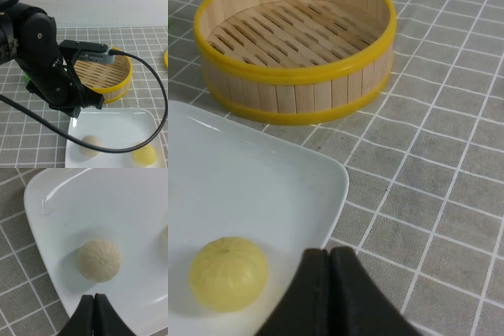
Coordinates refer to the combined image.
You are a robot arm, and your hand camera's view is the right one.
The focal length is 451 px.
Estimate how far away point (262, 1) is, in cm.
52.3
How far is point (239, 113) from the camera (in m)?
0.45
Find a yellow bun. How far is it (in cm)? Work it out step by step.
Position in the image: (227, 273)
Opposite edges: (188, 275), (267, 275)
Apparent size = 267 − 188 = 79 px
Real size ≈ 5.4 cm
Distance from the camera = focal length × real size ÷ apparent size = 451 × 5.4 ÷ 79 = 30.8 cm
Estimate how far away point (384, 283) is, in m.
0.32
